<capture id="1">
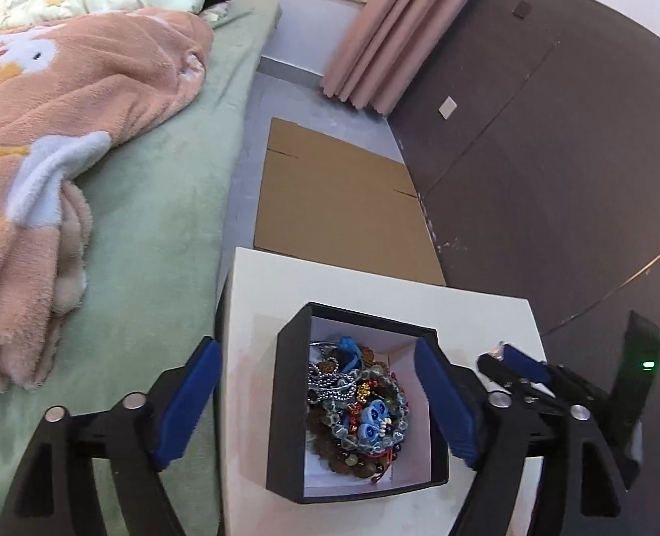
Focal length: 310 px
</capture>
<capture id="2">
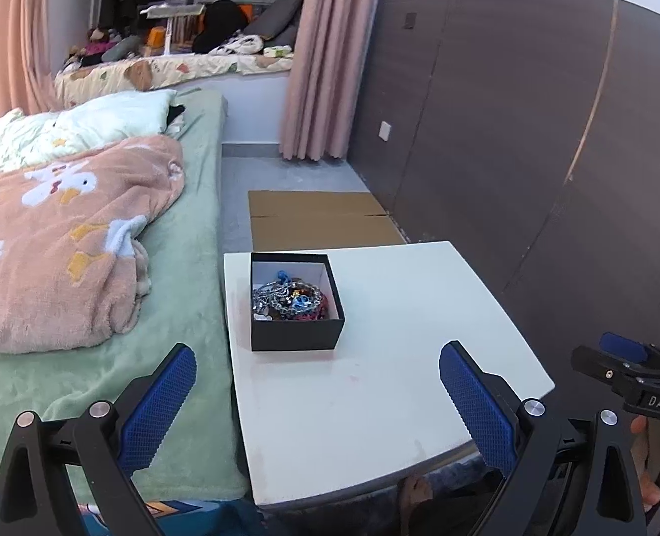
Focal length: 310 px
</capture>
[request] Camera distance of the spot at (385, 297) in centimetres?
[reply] Around 46.9 cm
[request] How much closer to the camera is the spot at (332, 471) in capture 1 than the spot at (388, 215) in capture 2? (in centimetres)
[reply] 137.3 cm
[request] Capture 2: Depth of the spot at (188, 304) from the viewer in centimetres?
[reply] Around 38.9 cm
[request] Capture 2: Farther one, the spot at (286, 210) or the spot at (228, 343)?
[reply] The spot at (286, 210)
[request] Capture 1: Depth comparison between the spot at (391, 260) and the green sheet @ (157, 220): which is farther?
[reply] The spot at (391, 260)
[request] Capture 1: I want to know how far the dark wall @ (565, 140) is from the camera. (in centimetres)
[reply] Around 66.0 cm
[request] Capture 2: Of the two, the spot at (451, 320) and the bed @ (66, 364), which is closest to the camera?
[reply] The bed @ (66, 364)
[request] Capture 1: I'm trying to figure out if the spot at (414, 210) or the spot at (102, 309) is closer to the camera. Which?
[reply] The spot at (102, 309)
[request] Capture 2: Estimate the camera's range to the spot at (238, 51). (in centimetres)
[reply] Around 146.0 cm
